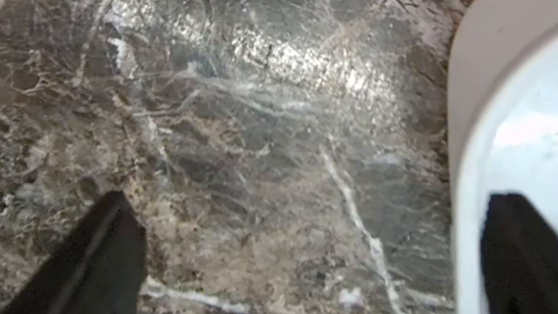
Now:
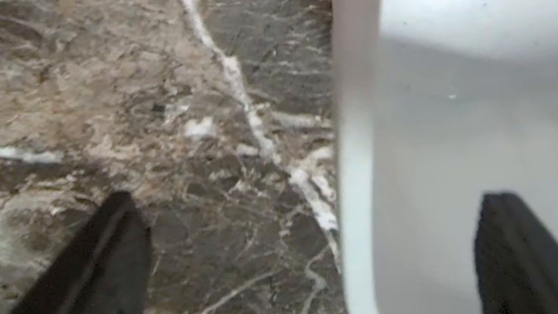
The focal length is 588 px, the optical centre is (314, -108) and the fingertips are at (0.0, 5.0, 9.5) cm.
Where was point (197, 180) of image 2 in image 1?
out of view
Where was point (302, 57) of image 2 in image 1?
[429, 243]
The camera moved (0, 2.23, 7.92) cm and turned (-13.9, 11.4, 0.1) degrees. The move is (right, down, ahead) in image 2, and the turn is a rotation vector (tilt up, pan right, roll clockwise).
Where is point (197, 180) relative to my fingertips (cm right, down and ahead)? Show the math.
In image 1: out of view, so can't triangulate
Estimated depth ≈ 18.6 cm
Right of the camera ≈ -3.7 cm
Down from the camera ≈ 8.5 cm
From the fingertips = (right, down, depth) − fingertips = (-3.7, 8.5, 18.6) − (0.0, 5.0, 9.5) = (-3.7, 3.5, 9.1) cm
Between the fingers? no
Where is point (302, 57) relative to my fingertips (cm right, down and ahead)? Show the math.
In image 1: (429, 243)
Lens distortion: small, but non-square pixels can throw off triangulation
Estimated depth ≈ 17.0 cm
Right of the camera ≈ -0.3 cm
Down from the camera ≈ 4.5 cm
From the fingertips = (right, down, depth) − fingertips = (-0.3, 4.5, 17.0) − (0.0, 5.0, 9.5) = (-0.3, -0.5, 7.5) cm
Between the fingers? no
